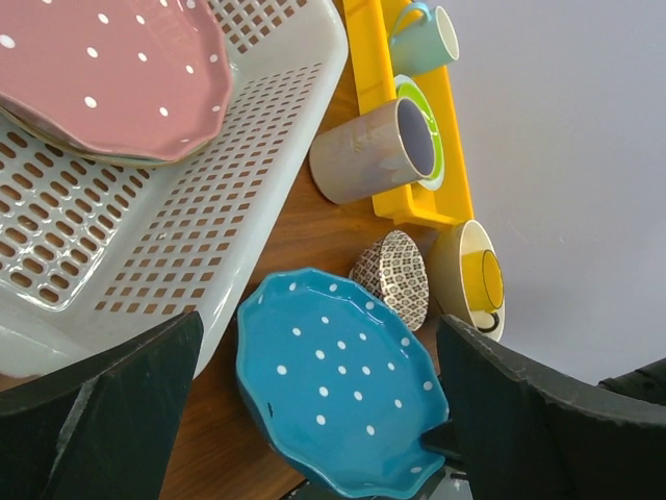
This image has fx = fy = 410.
Prompt: If this photo were mirrored left to right, would the part of the pink dotted plate located at <119, 77> end up on the left half?
Response: No.

Prompt: Which way, right or left, should the robot turn its wrist to bring the pink dotted plate located at <119, 77> to the middle of the picture?
Response: Left.

